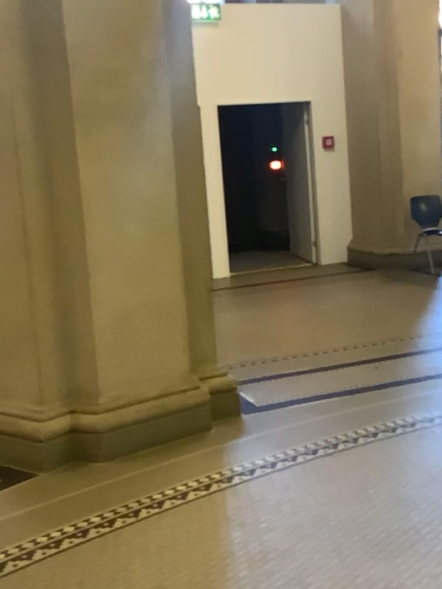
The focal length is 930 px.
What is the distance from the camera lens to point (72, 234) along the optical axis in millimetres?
4754

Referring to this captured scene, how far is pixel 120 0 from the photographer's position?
4651mm

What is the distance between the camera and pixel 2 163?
477cm

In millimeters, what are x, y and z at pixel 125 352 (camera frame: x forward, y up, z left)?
(4897, -300, 494)

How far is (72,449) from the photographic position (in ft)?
15.8

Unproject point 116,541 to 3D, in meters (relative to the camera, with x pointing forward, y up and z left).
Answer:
(3.76, -0.97, 0.41)

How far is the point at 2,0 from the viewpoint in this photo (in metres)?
4.60

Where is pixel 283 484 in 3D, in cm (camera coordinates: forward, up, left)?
(420, -85, -28)

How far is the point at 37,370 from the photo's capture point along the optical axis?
481 centimetres

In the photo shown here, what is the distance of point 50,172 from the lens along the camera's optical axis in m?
4.72

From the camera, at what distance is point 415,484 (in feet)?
13.2

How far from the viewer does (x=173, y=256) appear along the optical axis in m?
5.01
